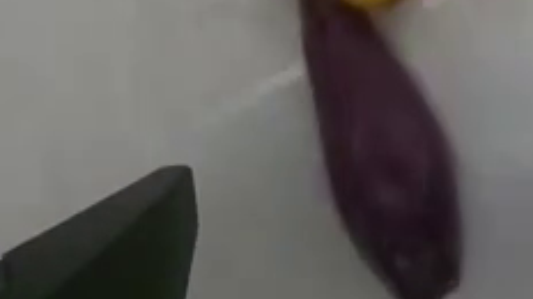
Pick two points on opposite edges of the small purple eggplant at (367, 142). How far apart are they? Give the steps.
Real span: about 2.0 cm
Endpoints: (324, 153), (440, 124)
Span in the image = sqrt((440 - 324)^2 + (153 - 124)^2) = 120 px
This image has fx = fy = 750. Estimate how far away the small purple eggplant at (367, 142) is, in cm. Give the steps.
Distance from the camera = focal length * real span / span in the image = 750 * 2.0 / 120 = 12.5 cm
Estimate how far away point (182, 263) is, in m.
0.100
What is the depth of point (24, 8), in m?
0.138
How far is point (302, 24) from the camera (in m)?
0.132
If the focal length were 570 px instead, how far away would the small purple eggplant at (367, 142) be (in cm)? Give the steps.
Distance from the camera = focal length * real span / span in the image = 570 * 2.0 / 120 = 9.5 cm
